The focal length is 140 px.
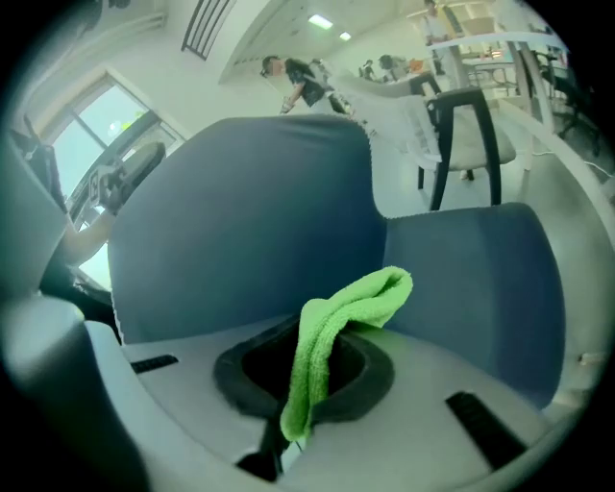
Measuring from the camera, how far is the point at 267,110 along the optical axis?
2156mm

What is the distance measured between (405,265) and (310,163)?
266mm

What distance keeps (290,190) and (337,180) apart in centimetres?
9.0

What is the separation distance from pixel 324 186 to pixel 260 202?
10.7cm

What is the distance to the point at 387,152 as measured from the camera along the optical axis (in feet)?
3.88

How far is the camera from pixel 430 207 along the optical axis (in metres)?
0.42

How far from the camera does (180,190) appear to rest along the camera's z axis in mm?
143

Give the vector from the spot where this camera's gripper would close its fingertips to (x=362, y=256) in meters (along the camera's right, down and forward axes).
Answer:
(0.116, -0.029, 0.167)

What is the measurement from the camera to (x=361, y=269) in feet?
0.89

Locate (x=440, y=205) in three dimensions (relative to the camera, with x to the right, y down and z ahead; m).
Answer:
(0.459, -0.134, 0.387)

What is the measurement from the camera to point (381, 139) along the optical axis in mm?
1396

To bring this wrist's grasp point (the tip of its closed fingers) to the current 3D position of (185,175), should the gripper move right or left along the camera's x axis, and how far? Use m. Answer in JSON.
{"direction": "left", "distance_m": 0.150}

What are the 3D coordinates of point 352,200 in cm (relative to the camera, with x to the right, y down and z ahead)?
(8.5, -8.2, 26.1)

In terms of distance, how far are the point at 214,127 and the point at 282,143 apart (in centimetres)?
10.6

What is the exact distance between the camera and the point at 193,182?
0.492ft

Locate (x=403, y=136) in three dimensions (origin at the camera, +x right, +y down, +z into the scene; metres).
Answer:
(0.260, -0.291, 0.298)

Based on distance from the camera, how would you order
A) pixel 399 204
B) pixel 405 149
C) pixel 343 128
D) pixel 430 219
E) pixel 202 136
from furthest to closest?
pixel 405 149
pixel 399 204
pixel 430 219
pixel 343 128
pixel 202 136

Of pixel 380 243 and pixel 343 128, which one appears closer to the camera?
pixel 343 128

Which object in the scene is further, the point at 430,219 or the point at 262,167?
the point at 430,219

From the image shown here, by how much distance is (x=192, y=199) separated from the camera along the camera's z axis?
150mm

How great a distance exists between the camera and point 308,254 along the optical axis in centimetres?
22.2

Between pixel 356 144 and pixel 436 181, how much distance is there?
31.3cm

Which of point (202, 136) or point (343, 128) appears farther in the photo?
point (343, 128)

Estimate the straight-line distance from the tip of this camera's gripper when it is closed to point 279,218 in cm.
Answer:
13.3

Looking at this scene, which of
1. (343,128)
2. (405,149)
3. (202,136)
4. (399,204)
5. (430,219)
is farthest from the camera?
(405,149)

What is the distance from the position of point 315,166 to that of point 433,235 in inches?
11.03
